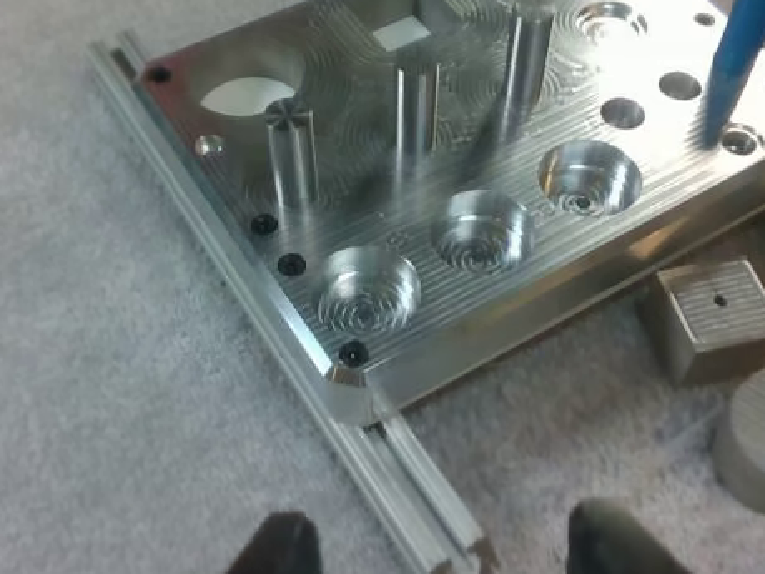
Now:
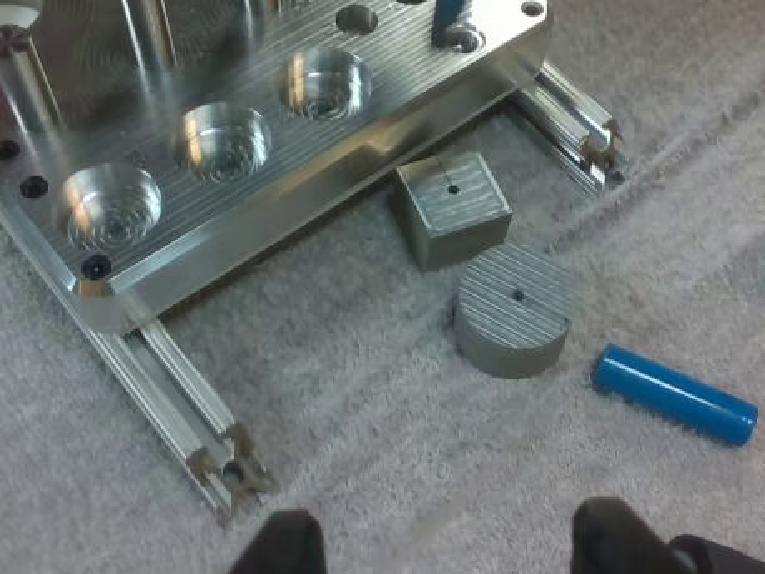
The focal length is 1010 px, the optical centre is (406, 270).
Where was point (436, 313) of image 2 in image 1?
[693, 435]
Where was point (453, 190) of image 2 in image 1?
[719, 301]
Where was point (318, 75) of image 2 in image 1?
[581, 168]
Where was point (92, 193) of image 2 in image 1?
[345, 275]
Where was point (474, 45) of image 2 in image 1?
[751, 148]
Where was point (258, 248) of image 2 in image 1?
[508, 347]
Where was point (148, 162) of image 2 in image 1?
[406, 247]
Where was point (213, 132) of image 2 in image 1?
[472, 220]
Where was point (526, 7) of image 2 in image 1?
out of view
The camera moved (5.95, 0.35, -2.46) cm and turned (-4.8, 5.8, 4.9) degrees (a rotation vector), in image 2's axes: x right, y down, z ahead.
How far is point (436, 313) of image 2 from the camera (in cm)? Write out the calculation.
In image 1: (693, 435)
Lens distortion: small
With the camera's turn undone = (693, 435) rotated by (4.8, -5.8, -4.9) degrees = (592, 326)
Parallax in x = 592 - 436 = 156 px
Pixels from centre = 592 - 406 = 186 px
Depth = (focal length · move right - pixels from centre · move ahead) / parallax = (1010 · 5.95 - 186 · (-2.46)) / 156 = (6009.5 - (-457.56)) / 156 = 6467.06 / 156 = 41.5 cm
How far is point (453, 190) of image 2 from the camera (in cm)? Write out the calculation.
In image 1: (719, 301)
Lens distortion: small
With the camera's turn undone = (719, 301) rotated by (4.8, -5.8, -4.9) degrees = (608, 195)
Parallax in x = 608 - 453 = 155 px
Pixels from centre = 608 - 406 = 202 px
Depth = (focal length · move right - pixels from centre · move ahead) / parallax = (1010 · 5.95 - 202 · (-2.46)) / 155 = (6009.5 - (-496.92)) / 155 = 6506.42 / 155 = 42.0 cm
